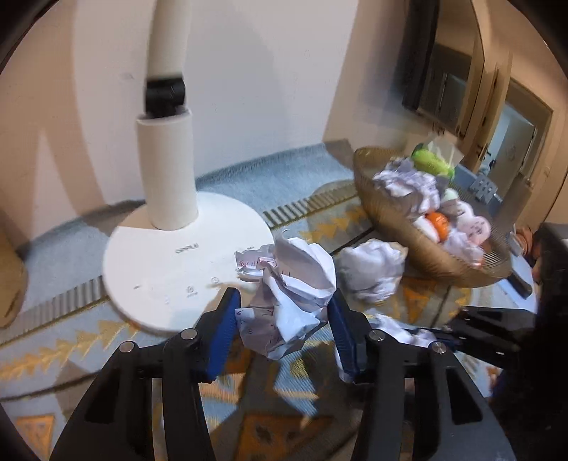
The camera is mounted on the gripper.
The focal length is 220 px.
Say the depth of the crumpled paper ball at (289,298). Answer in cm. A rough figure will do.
11

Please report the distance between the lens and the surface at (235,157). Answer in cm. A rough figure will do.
27

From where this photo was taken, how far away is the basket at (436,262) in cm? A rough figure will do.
15

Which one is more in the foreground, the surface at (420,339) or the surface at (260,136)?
surface at (420,339)

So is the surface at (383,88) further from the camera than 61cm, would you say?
nope

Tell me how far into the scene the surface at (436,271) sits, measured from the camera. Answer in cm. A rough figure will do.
16

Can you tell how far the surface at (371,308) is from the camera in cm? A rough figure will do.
18

